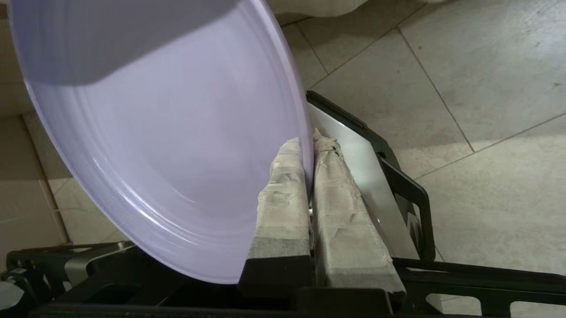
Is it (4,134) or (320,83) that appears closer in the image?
(320,83)

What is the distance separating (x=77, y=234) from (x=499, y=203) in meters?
1.74

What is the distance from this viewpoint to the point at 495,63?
1.871 ft

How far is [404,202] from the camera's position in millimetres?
531

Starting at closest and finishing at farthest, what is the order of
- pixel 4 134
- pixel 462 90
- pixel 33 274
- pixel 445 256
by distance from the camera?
pixel 33 274 → pixel 462 90 → pixel 445 256 → pixel 4 134

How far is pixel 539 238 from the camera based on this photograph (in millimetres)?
629

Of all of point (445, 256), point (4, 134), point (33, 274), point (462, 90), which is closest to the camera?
point (33, 274)

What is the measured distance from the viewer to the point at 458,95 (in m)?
0.61

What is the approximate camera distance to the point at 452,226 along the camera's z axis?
698mm

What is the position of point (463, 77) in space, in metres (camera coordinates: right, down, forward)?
(0.380, -0.175, 0.600)

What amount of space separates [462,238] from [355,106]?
0.42 m

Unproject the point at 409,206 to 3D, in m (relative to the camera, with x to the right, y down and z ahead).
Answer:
(0.235, 0.089, 0.535)

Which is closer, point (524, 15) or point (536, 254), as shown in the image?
point (524, 15)

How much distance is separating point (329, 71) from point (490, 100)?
1.174ft

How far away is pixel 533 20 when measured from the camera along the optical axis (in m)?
0.53

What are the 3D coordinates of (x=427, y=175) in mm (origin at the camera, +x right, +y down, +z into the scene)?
(348, 38, 687)

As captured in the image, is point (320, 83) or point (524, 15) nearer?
point (524, 15)

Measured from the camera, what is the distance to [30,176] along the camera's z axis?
1318 mm

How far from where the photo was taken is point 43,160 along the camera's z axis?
4.402 ft

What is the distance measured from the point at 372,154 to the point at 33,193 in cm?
159.5

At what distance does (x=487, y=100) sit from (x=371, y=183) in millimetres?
336

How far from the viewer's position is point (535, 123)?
1.876 feet

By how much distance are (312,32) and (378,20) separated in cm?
15.6
